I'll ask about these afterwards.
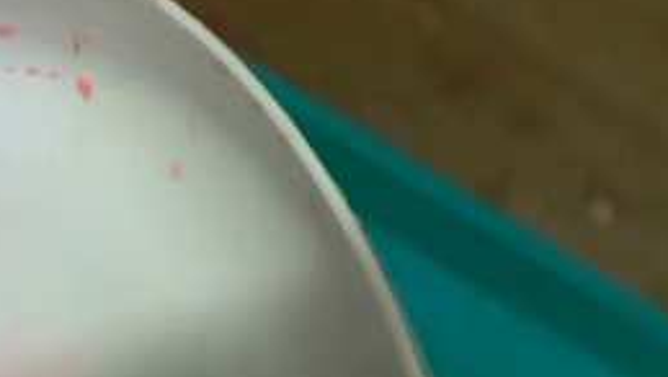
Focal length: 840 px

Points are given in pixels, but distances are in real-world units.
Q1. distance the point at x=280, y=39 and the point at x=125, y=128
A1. Straight-line distance, the point at x=280, y=39 to the point at x=125, y=128: 124 millimeters.

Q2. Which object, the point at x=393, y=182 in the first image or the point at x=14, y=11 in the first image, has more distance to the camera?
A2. Of the pair the point at x=393, y=182 in the first image and the point at x=14, y=11 in the first image, the one farther out is the point at x=393, y=182 in the first image.

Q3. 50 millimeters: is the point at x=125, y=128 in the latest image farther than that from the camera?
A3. yes

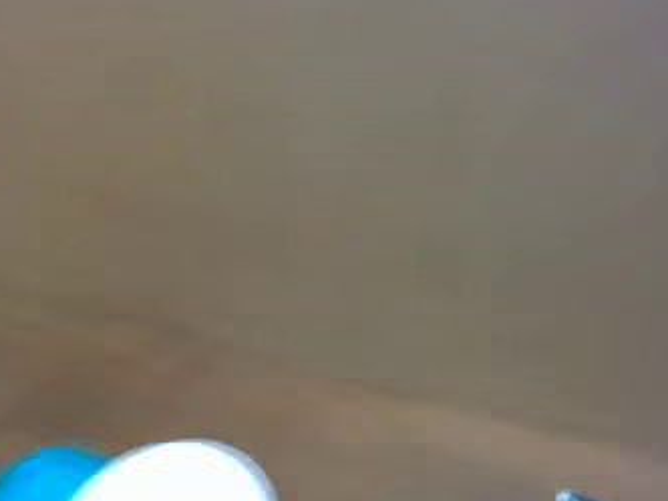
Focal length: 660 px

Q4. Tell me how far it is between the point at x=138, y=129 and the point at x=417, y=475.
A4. The distance from the point at x=138, y=129 to the point at x=417, y=475 is 485 millimeters.

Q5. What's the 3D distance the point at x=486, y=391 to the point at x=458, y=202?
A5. Going straight from the point at x=486, y=391 to the point at x=458, y=202 covers 219 millimeters.

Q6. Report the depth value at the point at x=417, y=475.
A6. The camera's distance to the point at x=417, y=475 comes out to 647 millimeters.

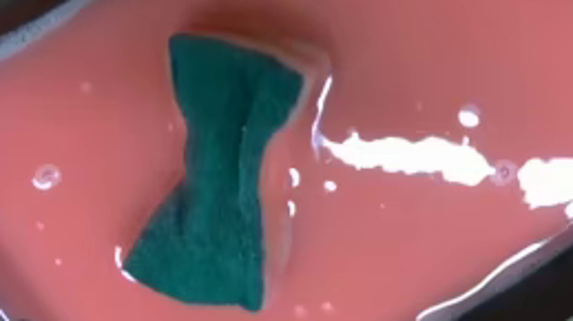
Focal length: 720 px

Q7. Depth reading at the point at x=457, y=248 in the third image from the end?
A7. Relative to the camera, the point at x=457, y=248 in the third image from the end sits at a depth of 218 millimeters.

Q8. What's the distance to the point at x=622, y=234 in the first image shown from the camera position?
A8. Along the camera's viewing axis, the point at x=622, y=234 in the first image shown is 230 millimeters out.

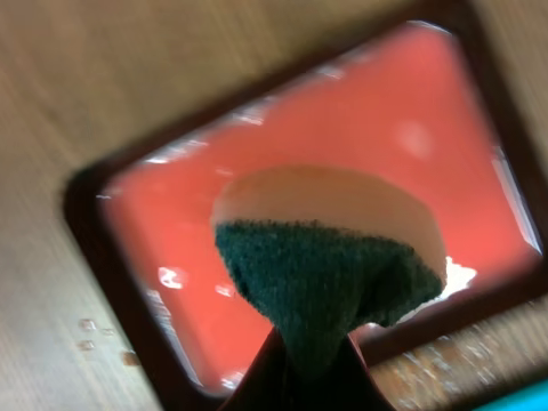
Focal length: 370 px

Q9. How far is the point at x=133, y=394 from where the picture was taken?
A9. The point at x=133, y=394 has a depth from the camera of 291 millimeters.

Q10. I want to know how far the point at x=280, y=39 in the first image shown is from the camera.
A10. The camera is separated from the point at x=280, y=39 in the first image shown by 246 millimeters.

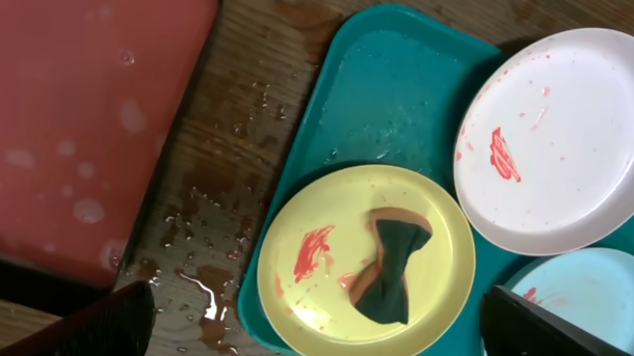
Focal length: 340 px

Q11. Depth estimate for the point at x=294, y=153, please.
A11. The picture puts the point at x=294, y=153 at a depth of 271 millimeters.

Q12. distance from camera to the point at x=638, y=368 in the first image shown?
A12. The depth at the point at x=638, y=368 in the first image shown is 211 millimeters.

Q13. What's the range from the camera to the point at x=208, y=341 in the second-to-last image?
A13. Relative to the camera, the point at x=208, y=341 in the second-to-last image sits at a depth of 269 millimeters.

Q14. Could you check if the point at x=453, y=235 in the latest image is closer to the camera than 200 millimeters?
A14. no

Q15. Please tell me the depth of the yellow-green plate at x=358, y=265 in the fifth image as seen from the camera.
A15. The distance between the lens and the yellow-green plate at x=358, y=265 in the fifth image is 298 millimeters.

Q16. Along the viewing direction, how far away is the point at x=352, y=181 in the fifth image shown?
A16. Measured from the camera, the point at x=352, y=181 in the fifth image shown is 278 millimeters away.

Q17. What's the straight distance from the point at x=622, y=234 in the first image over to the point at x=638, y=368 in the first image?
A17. The distance separating the point at x=622, y=234 in the first image and the point at x=638, y=368 in the first image is roughly 40 millimeters.

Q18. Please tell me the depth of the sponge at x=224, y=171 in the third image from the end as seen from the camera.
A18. By my estimate, the sponge at x=224, y=171 in the third image from the end is 245 millimeters from the camera.

